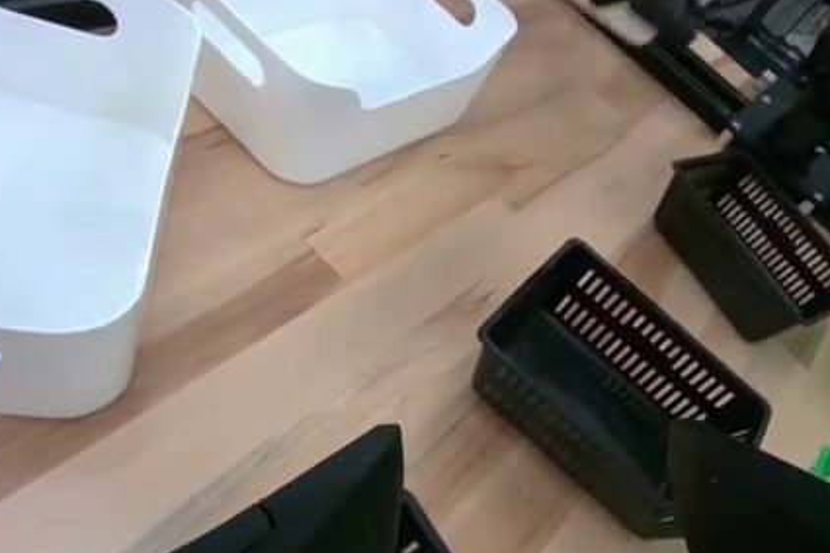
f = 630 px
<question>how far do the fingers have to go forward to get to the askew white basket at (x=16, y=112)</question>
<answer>25.5 cm.</answer>
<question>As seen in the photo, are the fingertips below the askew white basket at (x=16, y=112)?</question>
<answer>Yes.</answer>
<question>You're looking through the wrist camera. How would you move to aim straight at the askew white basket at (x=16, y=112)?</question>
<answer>Left 25.4 cm, up 5.6 cm.</answer>
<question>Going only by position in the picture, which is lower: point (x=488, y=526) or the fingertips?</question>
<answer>Point (x=488, y=526).</answer>
